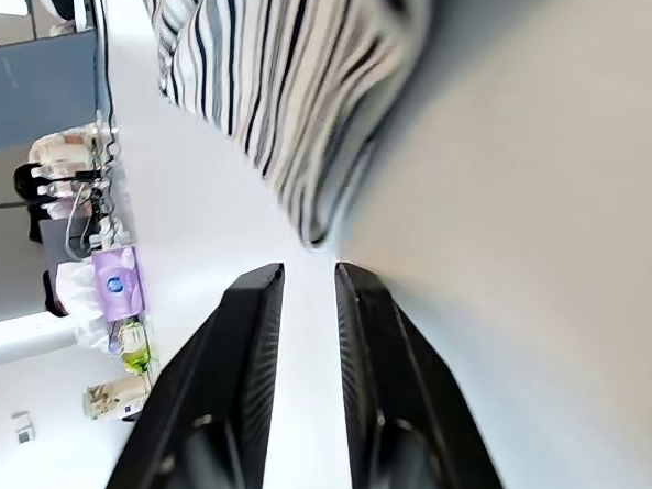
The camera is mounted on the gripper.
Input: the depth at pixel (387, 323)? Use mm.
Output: 68
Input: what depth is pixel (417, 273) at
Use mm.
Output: 85
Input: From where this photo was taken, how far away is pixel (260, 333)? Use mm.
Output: 65
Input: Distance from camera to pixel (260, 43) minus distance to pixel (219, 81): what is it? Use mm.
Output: -38
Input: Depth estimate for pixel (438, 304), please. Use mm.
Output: 82
